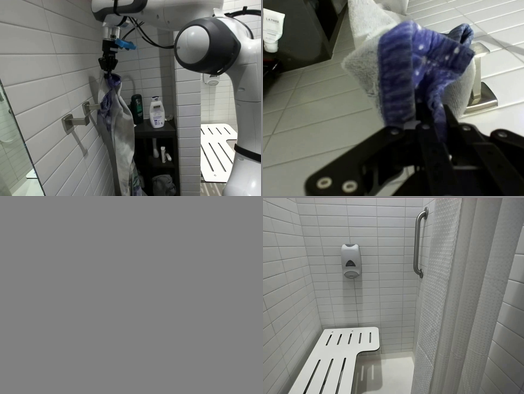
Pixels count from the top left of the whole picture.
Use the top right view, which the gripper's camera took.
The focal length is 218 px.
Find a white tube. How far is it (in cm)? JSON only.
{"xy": [273, 29], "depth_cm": 52.2}
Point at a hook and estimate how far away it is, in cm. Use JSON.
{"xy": [480, 91], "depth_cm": 29.8}
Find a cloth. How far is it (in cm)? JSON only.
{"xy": [396, 73], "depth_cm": 13.7}
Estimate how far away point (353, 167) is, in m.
0.092
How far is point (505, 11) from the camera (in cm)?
54.3
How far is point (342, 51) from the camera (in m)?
0.624
